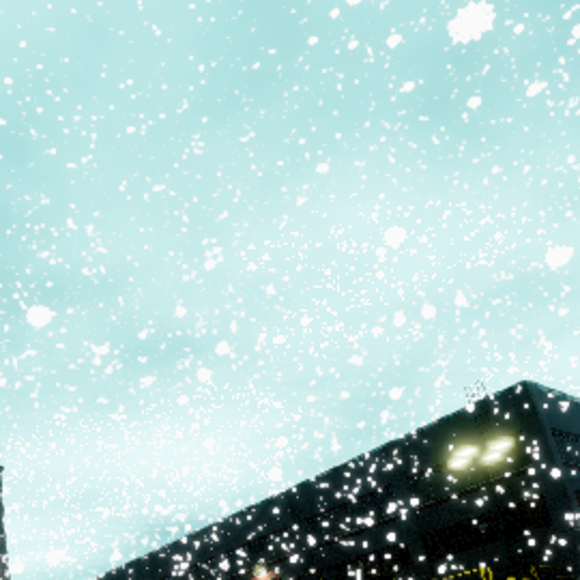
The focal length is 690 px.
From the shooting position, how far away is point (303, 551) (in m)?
40.9

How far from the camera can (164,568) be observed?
49986 mm

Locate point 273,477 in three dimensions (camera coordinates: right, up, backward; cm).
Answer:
(-17, -192, -660)

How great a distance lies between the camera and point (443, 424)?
3723 centimetres

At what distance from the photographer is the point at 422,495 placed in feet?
121

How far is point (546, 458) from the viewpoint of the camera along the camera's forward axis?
32738 millimetres

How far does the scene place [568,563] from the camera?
3053cm

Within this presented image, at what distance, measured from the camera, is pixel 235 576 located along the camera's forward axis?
44.6 metres

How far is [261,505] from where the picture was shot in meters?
44.7

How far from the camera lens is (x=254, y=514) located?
44.9 m
